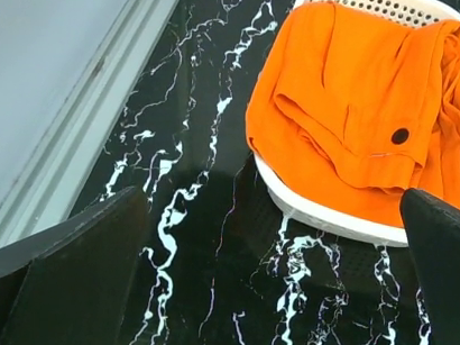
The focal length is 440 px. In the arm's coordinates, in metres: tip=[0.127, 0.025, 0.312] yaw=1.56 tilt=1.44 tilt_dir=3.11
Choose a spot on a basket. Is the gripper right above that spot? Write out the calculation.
Basket: pixel (345, 224)
Spot straight below the gripper: (229, 337)
Gap right in the picture ≈ 0.092 m
Gap up in the picture ≈ 0.084 m
Picture right, in the arm's axes = (cos(yaw), sin(yaw)) = (cos(1.56), sin(1.56)) = (0.011, 1.000)
Picture up, in the arm's axes = (-sin(yaw), cos(yaw)) = (-1.000, 0.011)
Move = gap right * picture right + gap up * picture up = 0.092 * (0.011, 1.000) + 0.084 * (-1.000, 0.011) = (-0.083, 0.093) m
Target = tip + move = (0.127, 0.025) + (-0.083, 0.093) = (0.044, 0.118) m
Distance to move = sqrt((-0.083)^2 + 0.093^2) = 0.125 m
Lined up (within 0.02 m)? 0.125 >= 0.02, so no
